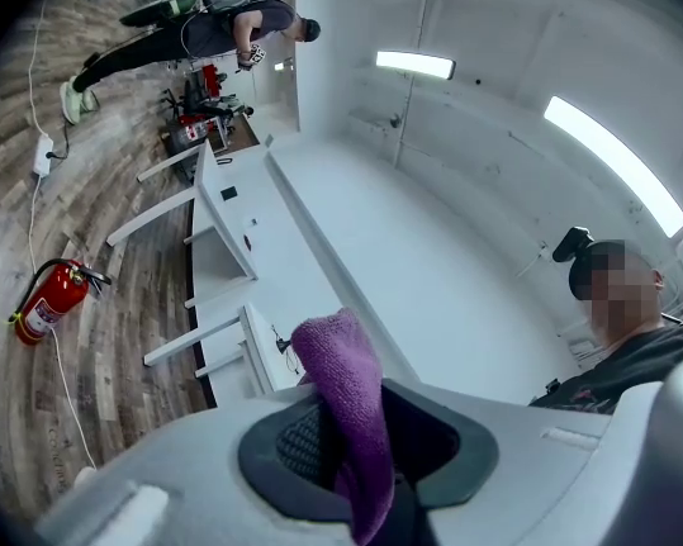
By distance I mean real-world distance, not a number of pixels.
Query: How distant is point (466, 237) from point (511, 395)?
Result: 155.7 centimeters
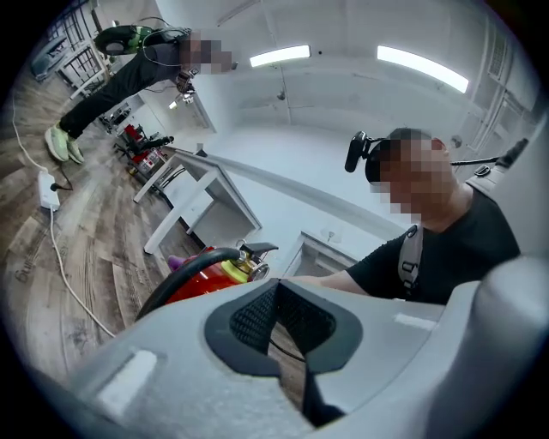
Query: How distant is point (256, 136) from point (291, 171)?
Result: 142.8 centimeters
